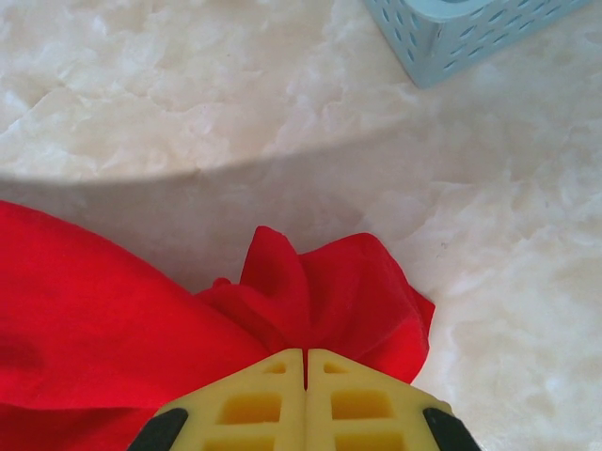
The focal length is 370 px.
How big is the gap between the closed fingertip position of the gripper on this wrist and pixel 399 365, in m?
0.11

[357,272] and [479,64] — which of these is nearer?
[357,272]

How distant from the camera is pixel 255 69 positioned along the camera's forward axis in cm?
24.6

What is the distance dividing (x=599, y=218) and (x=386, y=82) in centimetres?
14.5

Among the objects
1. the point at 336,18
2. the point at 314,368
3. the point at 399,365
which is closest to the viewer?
the point at 314,368

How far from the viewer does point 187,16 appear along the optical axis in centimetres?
25.9

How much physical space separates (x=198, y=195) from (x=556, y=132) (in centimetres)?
22.0

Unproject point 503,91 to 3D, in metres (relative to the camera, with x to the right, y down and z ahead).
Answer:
(0.121, -0.083, 0.219)

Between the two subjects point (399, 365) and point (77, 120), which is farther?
point (77, 120)

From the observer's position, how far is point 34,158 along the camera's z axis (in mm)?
265

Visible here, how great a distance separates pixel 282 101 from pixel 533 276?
0.18m

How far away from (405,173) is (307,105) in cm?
7.6

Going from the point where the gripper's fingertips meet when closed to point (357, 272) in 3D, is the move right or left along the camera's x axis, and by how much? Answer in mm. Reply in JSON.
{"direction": "right", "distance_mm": 28}

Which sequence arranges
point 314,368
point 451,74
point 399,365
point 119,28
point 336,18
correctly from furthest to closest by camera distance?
point 119,28
point 336,18
point 451,74
point 399,365
point 314,368

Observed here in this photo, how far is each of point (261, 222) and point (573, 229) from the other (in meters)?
0.18

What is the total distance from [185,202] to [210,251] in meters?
0.04

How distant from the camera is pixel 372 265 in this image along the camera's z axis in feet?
0.63

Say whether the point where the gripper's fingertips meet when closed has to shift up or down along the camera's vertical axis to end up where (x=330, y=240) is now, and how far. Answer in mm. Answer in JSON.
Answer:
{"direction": "up", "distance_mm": 29}

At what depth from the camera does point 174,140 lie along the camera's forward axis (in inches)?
9.82

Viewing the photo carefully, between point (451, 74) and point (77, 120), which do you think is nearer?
point (451, 74)

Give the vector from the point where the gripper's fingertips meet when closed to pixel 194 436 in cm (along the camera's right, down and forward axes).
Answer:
(-1.7, -0.3, -3.7)

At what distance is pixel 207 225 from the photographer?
23.9 cm

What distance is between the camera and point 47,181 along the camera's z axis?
261 mm

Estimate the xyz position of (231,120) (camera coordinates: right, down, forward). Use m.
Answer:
(-0.046, -0.072, 0.244)

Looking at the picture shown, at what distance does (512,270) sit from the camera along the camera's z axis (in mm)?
208

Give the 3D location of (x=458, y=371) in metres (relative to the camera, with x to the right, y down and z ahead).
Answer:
(0.088, 0.080, 0.206)

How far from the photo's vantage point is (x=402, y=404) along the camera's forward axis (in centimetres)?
6.5
